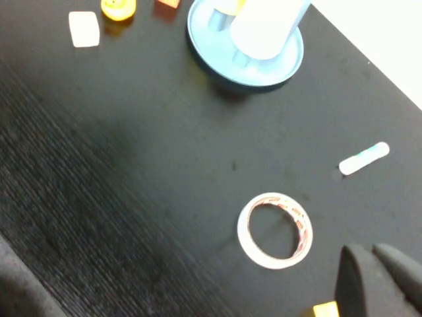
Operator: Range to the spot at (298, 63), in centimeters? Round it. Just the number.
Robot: 63
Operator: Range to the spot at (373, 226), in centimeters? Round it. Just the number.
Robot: 56
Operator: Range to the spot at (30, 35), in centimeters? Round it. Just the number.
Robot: 53
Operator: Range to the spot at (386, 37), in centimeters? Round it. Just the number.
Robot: 67
